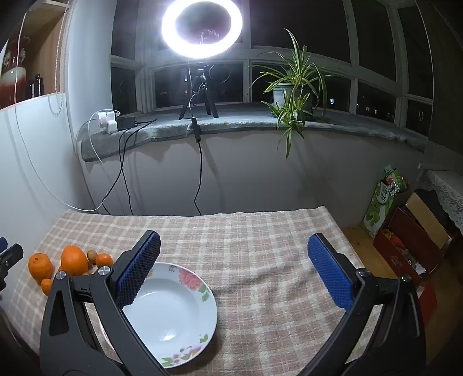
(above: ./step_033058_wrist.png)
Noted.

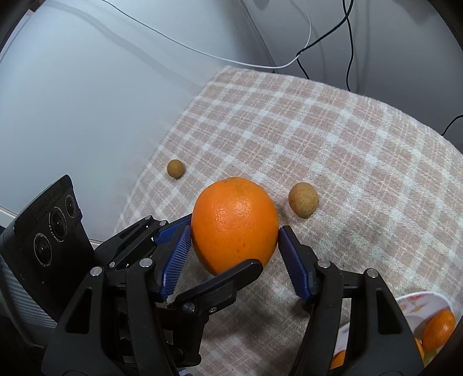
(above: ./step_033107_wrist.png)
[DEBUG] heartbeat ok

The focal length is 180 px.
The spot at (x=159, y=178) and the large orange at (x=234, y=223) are 22 cm apart.
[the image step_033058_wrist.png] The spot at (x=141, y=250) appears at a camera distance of 8 cm.
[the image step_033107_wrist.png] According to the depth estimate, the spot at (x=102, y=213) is 29 cm from the camera.
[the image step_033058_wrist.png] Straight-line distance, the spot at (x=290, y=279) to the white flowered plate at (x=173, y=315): 19 cm.
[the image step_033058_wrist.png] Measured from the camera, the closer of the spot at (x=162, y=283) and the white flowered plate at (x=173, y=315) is the white flowered plate at (x=173, y=315).
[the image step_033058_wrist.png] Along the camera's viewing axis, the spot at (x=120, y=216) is 40 cm out.
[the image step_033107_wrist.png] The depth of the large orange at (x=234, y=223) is 10 cm.
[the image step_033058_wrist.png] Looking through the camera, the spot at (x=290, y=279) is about 26 cm away.
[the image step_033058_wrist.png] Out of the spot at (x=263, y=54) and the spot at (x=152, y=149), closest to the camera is the spot at (x=152, y=149).
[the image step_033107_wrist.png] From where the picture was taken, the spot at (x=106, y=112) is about 22 cm away.
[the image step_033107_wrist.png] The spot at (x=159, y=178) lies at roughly 28 cm from the camera.
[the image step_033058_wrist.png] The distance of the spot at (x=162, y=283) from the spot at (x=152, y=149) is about 39 cm.
